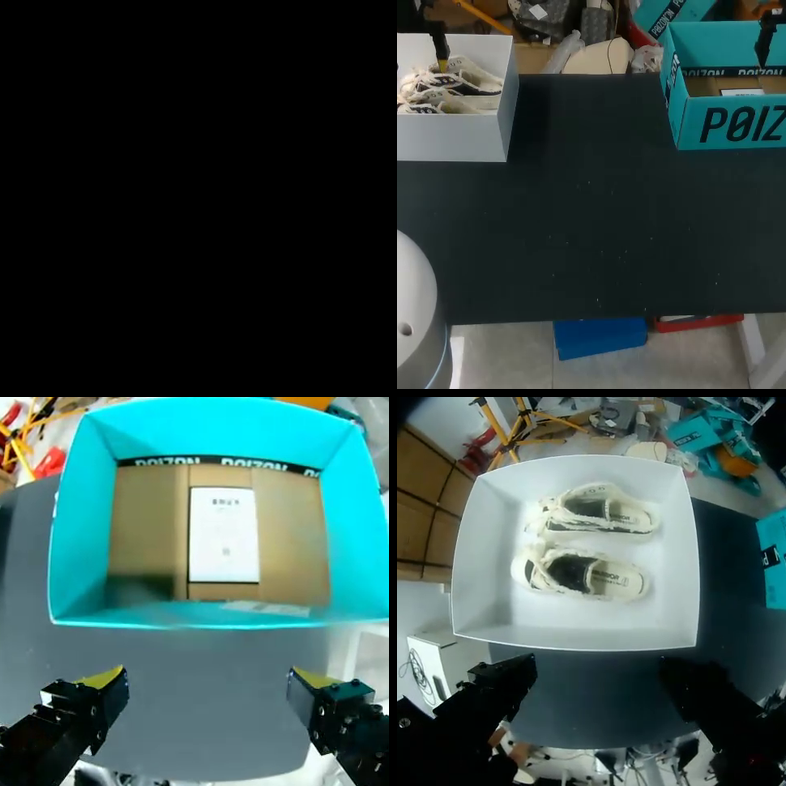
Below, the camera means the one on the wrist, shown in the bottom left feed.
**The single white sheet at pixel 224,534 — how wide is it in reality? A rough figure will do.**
Approximately 0.11 meters

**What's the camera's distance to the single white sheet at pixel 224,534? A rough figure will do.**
Approximately 0.35 meters

